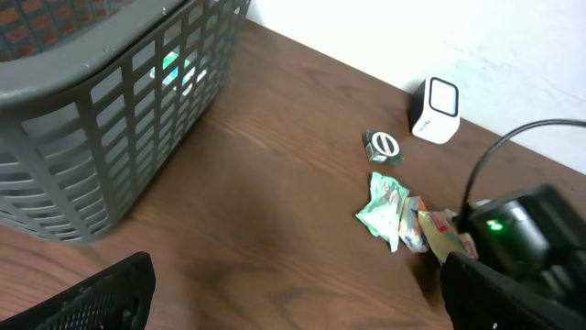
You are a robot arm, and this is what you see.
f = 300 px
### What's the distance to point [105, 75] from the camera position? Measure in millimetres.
~160 millimetres

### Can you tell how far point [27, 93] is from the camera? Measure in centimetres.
~12.8 centimetres

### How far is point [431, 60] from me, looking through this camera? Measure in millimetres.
~664 millimetres

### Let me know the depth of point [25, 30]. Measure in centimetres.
~38.0 centimetres

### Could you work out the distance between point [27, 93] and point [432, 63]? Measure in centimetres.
~71.7 centimetres

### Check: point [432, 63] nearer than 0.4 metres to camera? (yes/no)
no

